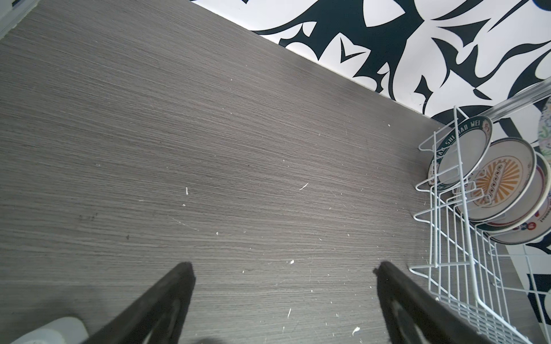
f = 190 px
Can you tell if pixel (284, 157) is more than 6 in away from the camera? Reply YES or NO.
YES
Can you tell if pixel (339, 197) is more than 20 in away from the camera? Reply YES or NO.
NO
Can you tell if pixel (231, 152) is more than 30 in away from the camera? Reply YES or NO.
NO
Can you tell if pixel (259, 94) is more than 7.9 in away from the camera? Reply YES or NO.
YES
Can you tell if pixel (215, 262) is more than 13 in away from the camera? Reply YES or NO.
NO
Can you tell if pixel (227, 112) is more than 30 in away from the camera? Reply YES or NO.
NO
